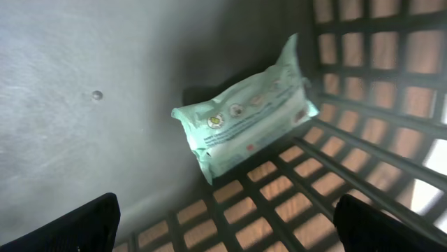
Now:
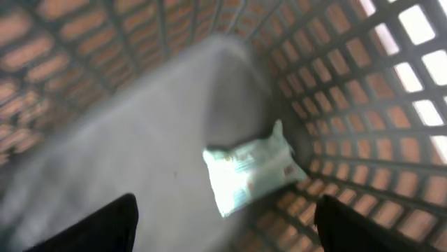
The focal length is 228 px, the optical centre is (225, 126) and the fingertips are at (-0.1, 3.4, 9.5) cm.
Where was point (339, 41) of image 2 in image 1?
out of view
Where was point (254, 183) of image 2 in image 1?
[256, 143]
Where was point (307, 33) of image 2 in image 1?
out of view
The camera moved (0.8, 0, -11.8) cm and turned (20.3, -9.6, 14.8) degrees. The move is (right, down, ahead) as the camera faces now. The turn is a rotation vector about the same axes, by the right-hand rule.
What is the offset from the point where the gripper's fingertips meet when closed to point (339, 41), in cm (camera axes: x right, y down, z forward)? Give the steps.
In image 1: out of view, so can't triangulate
Depth by eye ~ 20.9 cm
Right of the camera ~ 10.6 cm
Down from the camera ~ -7.9 cm
From the fingertips = (right, down, depth) - fingertips = (10.6, -7.9, 20.9) - (-0.1, 3.4, 9.5) = (10.7, -11.3, 11.4) cm
Between the fingers? no
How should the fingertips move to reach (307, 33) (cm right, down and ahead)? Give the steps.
In image 1: out of view, so can't triangulate
Depth by eye ~ 23.0 cm
Right of the camera ~ 8.4 cm
Down from the camera ~ -9.5 cm
From the fingertips = (right, down, depth) - fingertips = (8.4, -9.5, 23.0) - (-0.1, 3.4, 9.5) = (8.5, -12.9, 13.5) cm
Between the fingers? no
